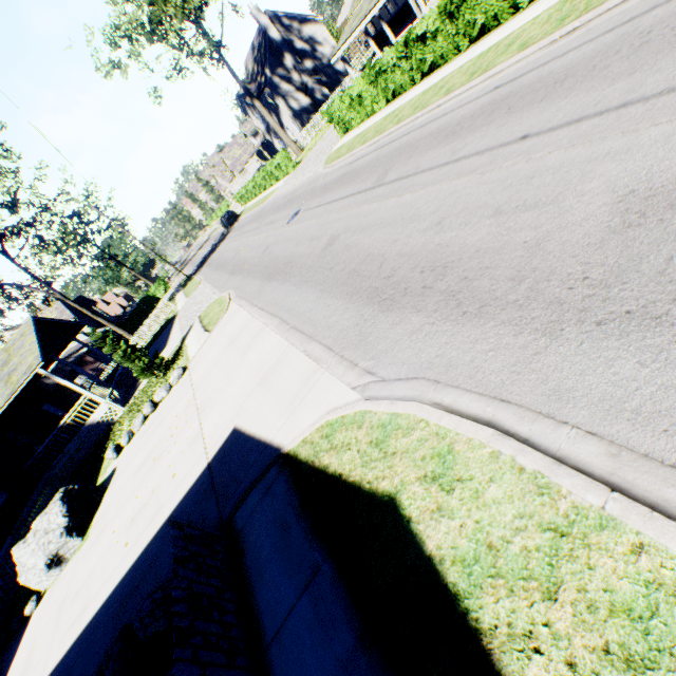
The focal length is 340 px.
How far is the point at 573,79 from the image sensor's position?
6.23 meters

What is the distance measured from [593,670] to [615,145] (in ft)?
18.4

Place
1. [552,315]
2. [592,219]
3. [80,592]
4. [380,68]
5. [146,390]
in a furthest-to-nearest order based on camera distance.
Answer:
[146,390] > [380,68] > [80,592] > [592,219] > [552,315]

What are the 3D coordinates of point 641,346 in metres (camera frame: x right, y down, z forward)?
(2.61, 0.08, 2.90)

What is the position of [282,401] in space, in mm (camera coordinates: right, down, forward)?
(-1091, 1257, 6648)

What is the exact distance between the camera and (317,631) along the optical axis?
3322 mm

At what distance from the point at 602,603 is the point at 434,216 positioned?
20.6 feet

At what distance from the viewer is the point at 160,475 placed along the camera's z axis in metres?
9.09

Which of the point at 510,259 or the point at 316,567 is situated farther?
the point at 510,259

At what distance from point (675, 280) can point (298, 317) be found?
7018 millimetres

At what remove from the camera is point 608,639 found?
2018 mm

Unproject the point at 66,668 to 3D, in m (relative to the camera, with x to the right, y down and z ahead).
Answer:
(-5.27, 6.40, 6.55)

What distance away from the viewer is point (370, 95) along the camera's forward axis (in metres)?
17.1

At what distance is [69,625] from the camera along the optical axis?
7.57 metres

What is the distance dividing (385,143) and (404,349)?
11.4m

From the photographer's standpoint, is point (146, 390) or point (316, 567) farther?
point (146, 390)

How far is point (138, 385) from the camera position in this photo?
20.7 meters

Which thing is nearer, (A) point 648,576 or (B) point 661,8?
(A) point 648,576

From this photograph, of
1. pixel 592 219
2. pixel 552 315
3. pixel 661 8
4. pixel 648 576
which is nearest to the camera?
pixel 648 576

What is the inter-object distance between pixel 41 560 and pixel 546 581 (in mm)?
13628

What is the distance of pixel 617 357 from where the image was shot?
2.99m

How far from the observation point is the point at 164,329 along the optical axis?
2884cm

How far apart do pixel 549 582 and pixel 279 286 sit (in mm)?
10560
